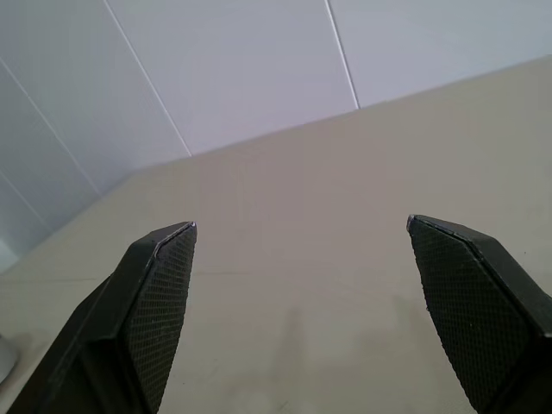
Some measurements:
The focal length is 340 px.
Of point (97,296) and point (435,78), the lower depth value goes to point (97,296).
From the viewpoint of this photo, point (453,274) is 79 mm away.
The image puts point (185,229) at a depth of 95 mm.
